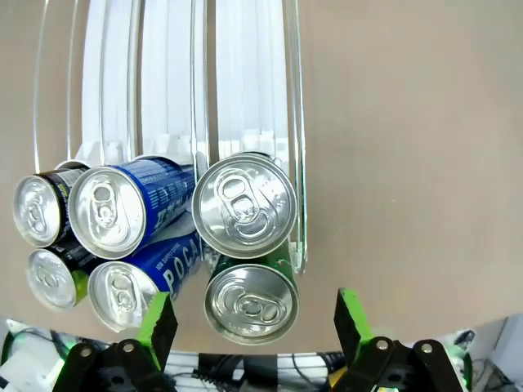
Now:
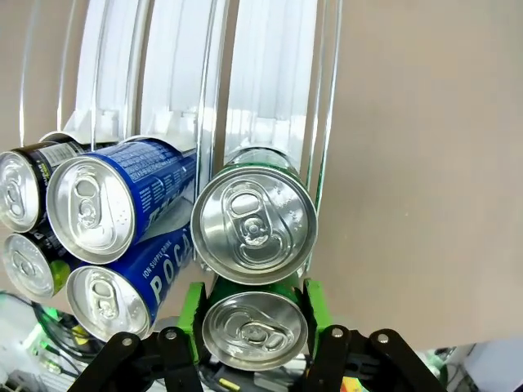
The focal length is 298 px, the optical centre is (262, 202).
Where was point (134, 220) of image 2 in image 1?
[145, 216]
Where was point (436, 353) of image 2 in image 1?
[456, 342]
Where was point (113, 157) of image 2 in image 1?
[124, 167]
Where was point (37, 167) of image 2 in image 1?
[56, 187]
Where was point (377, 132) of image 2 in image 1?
[355, 131]
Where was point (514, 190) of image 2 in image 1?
[498, 165]
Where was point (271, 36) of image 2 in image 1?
[248, 59]
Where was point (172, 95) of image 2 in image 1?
[168, 121]
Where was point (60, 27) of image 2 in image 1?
[60, 71]
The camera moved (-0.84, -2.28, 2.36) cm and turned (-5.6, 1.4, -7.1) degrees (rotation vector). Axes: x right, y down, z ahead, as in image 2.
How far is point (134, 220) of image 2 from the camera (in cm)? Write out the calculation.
In image 1: (145, 216)
Lens distortion: too large to triangulate
Depth ≈ 11.8 cm
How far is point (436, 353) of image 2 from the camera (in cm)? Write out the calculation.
In image 1: (456, 342)
Lens distortion: too large to triangulate
Depth ≈ 47.8 cm
